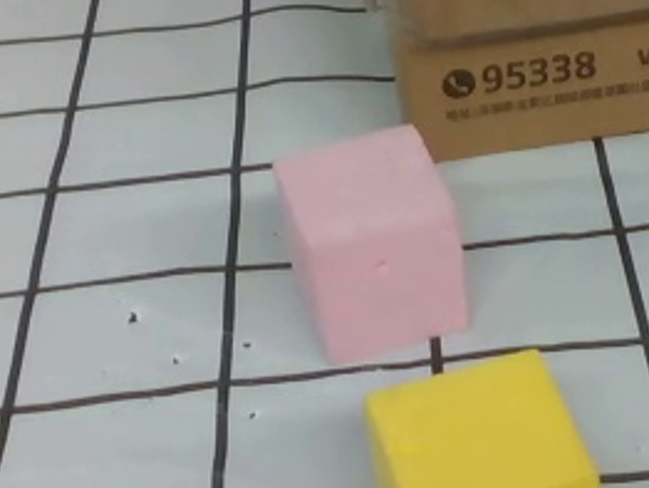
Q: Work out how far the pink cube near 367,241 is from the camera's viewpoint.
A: approximately 0.323 m
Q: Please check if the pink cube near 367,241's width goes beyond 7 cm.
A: nope
